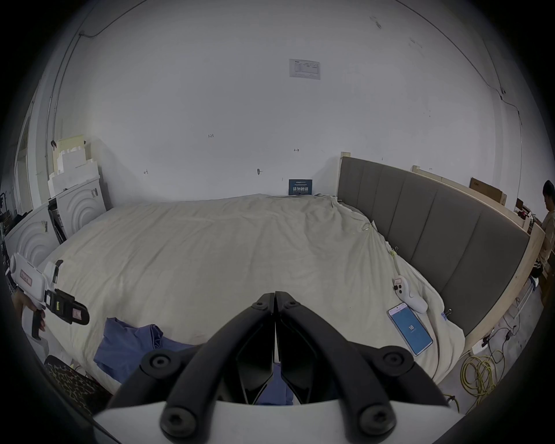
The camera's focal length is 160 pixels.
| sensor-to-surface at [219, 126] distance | 98.3cm |
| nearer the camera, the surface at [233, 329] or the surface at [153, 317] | the surface at [233, 329] |
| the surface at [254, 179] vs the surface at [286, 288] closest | the surface at [286, 288] |
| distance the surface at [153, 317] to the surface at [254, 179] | 105.1cm |
